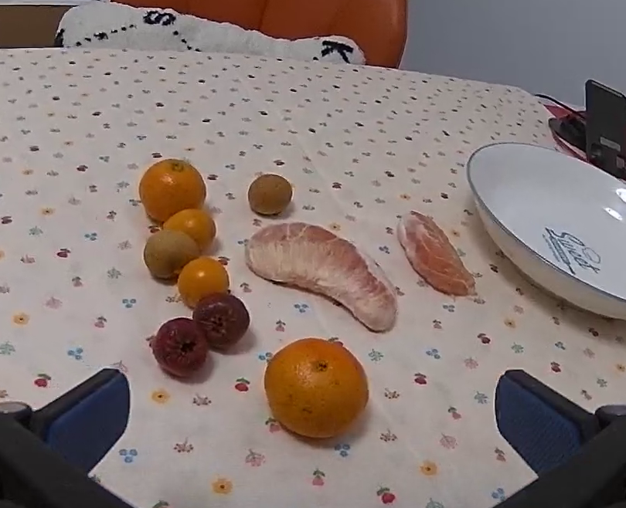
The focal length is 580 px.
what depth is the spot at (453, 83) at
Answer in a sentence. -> From where the picture was taken, the spot at (453, 83) is about 68.3 centimetres away.
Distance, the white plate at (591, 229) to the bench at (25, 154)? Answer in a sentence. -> The white plate at (591, 229) and the bench at (25, 154) sit about 43.7 centimetres from each other.
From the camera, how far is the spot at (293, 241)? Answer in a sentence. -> The spot at (293, 241) lies at roughly 31.8 centimetres from the camera.
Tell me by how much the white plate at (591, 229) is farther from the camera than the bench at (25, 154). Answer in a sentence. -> Relative to the bench at (25, 154), the white plate at (591, 229) is further back by 7.9 centimetres.
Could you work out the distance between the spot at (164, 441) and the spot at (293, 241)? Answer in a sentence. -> From the spot at (164, 441) to the spot at (293, 241) it is 13.8 centimetres.
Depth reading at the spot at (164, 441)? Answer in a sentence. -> The depth of the spot at (164, 441) is 21.9 centimetres.
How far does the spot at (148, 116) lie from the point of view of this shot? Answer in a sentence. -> From the viewpoint of this photo, the spot at (148, 116) is 43.6 centimetres away.
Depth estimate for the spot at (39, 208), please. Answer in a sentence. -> The distance between the camera and the spot at (39, 208) comes out to 31.4 centimetres.
